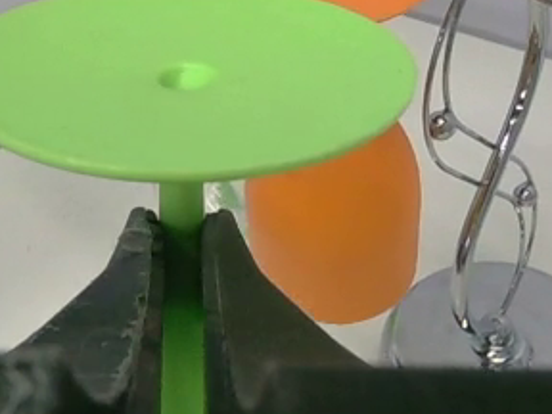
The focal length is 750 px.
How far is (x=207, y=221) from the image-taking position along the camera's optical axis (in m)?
0.14

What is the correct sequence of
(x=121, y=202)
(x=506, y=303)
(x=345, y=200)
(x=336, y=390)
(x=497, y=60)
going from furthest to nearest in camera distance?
(x=497, y=60) > (x=121, y=202) > (x=506, y=303) > (x=345, y=200) > (x=336, y=390)

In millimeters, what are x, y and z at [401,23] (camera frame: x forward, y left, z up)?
(839, -139, 205)

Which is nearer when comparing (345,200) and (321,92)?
(321,92)

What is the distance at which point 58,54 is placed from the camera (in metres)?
0.12

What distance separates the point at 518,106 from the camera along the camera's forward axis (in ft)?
1.28

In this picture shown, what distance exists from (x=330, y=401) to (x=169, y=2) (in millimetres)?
122

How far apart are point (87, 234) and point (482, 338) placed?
352 mm

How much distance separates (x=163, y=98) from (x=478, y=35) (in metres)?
0.78

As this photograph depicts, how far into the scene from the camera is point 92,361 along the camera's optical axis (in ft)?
0.25

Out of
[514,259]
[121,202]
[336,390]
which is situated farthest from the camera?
[121,202]

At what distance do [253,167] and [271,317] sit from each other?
0.02 metres

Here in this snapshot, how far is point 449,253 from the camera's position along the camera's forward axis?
0.59 meters

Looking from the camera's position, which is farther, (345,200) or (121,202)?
(121,202)

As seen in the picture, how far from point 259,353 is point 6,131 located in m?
0.05

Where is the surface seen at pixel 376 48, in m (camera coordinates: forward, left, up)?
(0.132, -0.017, 0.028)

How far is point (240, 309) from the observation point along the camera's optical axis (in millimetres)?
96

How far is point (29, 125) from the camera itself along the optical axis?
0.10 meters

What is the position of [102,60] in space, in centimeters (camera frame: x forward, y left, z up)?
(12.2, 2.9, 2.5)

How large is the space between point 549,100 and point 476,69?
3.24 inches

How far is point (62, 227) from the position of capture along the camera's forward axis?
68.8cm

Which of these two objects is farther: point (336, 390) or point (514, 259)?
point (514, 259)

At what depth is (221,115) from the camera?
110 millimetres
